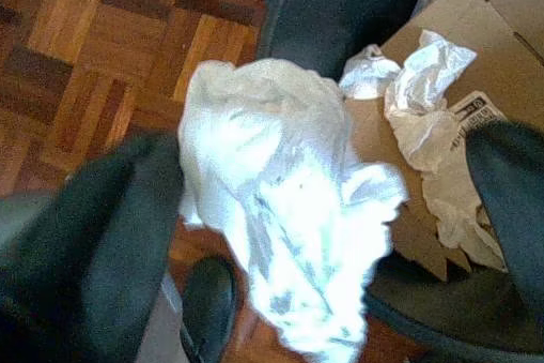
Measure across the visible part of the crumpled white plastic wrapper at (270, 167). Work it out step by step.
Physical size ≈ 6.8 cm
Opposite edges: (195, 71), (366, 288)
Apparent size = sqrt((366 - 195)^2 + (288 - 71)^2) = 276 px
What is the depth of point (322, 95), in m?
0.106
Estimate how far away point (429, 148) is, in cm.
34.5
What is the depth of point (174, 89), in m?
0.620
